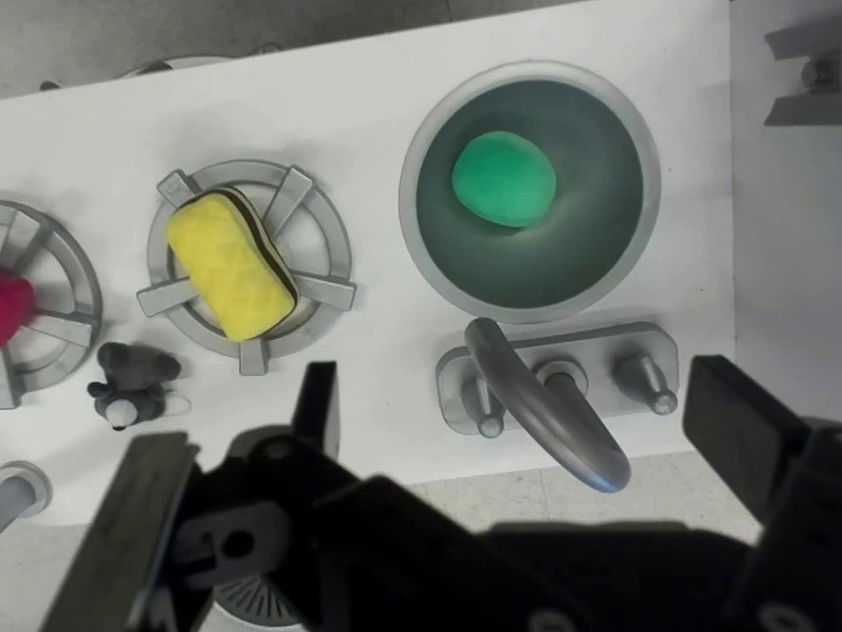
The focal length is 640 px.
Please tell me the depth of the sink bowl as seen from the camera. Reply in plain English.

It's 0.417 m away.

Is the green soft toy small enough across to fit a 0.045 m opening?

no

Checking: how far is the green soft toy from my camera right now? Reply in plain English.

The depth is 0.414 m.

